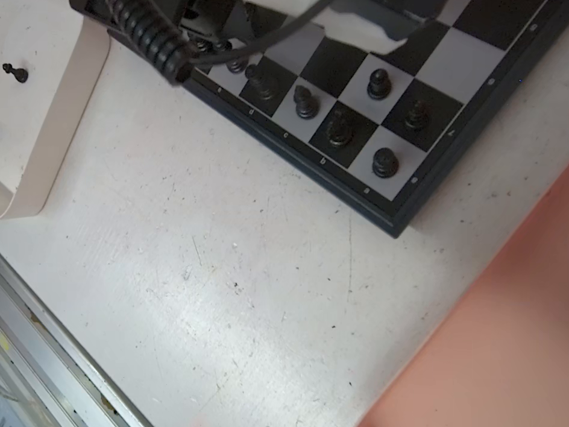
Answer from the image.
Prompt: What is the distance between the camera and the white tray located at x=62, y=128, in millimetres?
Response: 303 millimetres.

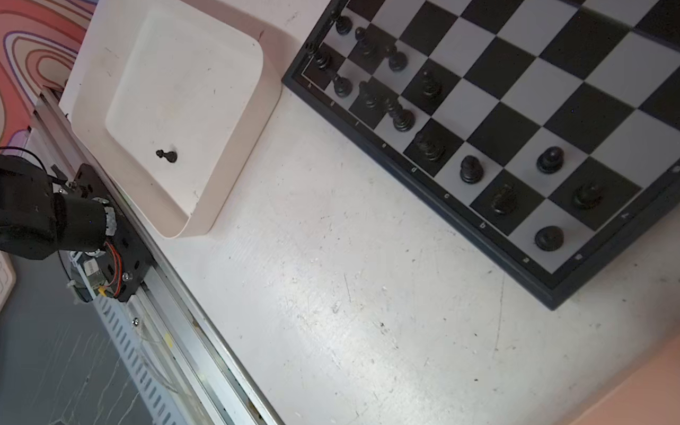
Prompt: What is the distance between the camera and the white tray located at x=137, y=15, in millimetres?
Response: 437 millimetres.

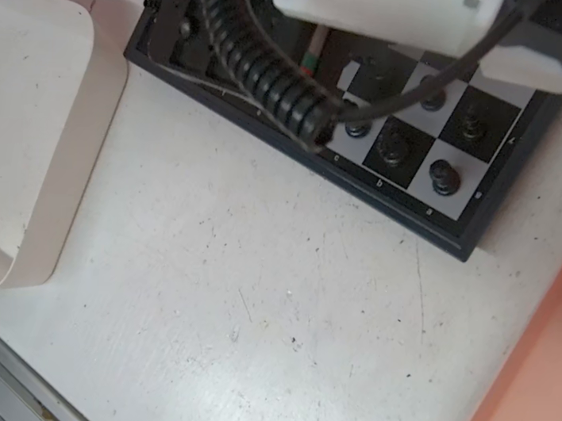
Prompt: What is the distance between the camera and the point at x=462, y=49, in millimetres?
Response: 156 millimetres.

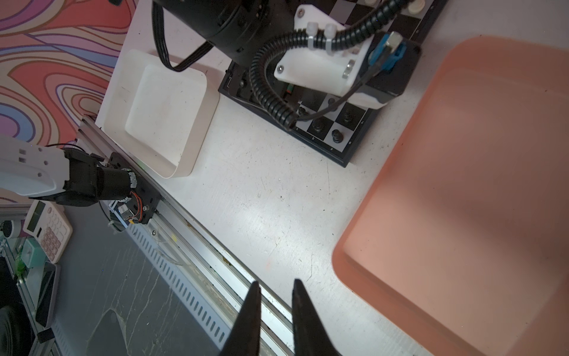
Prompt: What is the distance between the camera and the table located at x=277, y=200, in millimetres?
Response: 306 millimetres.

